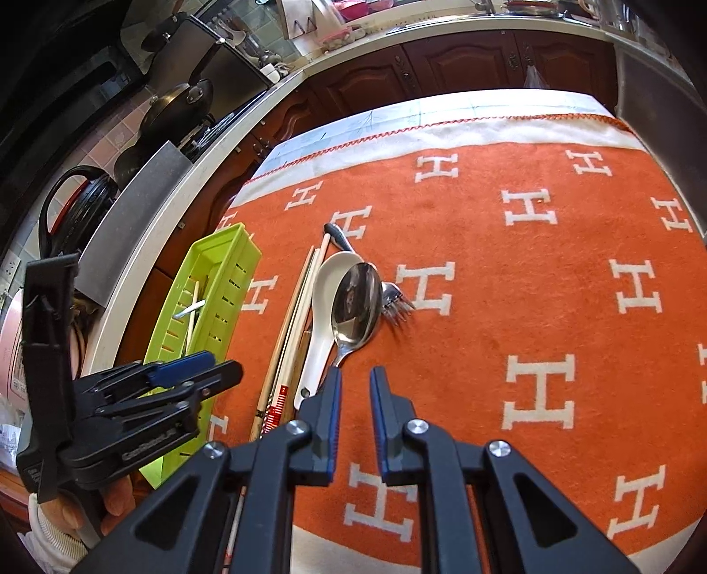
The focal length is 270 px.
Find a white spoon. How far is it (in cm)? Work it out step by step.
Location: (337, 266)
Edge pixels: (294, 398), (345, 251)
Size in the image = √((345 - 294)² + (398 - 251)²) = 156 px
Real size ≈ 11.7 cm
Distance from the camera = focal length · real size / size in the image = 270 · 11.7 / 156 = 20.2 cm
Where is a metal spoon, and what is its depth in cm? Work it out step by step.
Location: (357, 307)
Edge pixels: (356, 264), (356, 349)
Size in the image = 349 - 264 = 85 px
Real size ≈ 6.1 cm
Distance from the camera = focal length · real size / size in the image = 270 · 6.1 / 85 = 19.4 cm
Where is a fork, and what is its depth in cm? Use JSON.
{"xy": [396, 305], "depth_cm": 19.6}
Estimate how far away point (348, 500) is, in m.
0.141
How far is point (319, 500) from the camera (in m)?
0.148
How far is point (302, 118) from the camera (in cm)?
71.3
